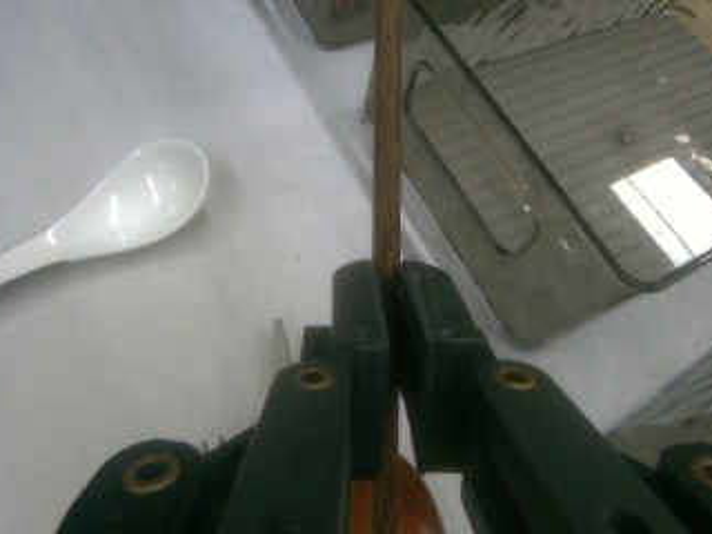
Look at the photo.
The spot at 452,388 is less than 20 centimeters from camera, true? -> Yes.
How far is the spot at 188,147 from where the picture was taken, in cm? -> ~20.3 centimeters.
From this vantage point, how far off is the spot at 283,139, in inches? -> ~9.4 inches.
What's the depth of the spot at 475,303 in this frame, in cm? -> ~21.7 centimeters.
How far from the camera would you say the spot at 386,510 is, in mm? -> ~98 millimeters.
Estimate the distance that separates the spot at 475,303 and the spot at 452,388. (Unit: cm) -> ~15.4 centimeters.
